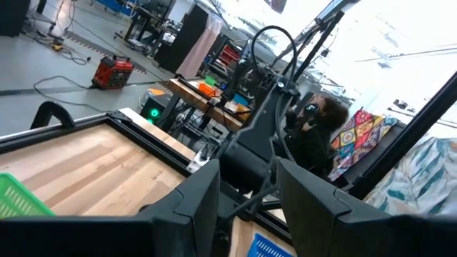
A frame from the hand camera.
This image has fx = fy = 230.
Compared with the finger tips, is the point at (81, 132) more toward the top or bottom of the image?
top
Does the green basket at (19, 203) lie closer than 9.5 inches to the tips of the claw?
no
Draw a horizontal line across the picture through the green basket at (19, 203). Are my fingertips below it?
no
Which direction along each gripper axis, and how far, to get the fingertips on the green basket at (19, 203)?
left by 12.2 inches; down by 6.1 inches; forward by 6.8 inches
